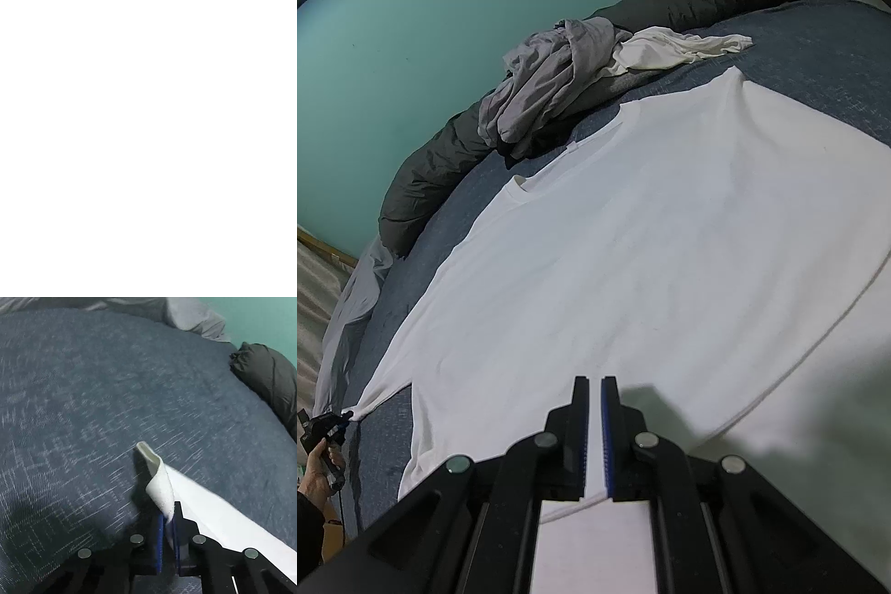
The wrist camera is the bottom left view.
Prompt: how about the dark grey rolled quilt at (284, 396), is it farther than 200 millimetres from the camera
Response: yes

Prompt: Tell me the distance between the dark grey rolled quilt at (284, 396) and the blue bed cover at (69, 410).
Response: 703 millimetres

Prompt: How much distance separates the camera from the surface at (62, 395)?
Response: 154 millimetres

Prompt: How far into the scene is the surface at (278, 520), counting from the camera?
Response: 215 millimetres

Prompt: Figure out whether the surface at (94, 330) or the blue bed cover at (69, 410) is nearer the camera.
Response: the blue bed cover at (69, 410)

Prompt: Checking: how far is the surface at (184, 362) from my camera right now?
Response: 342 millimetres

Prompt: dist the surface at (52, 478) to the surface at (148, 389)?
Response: 166 millimetres

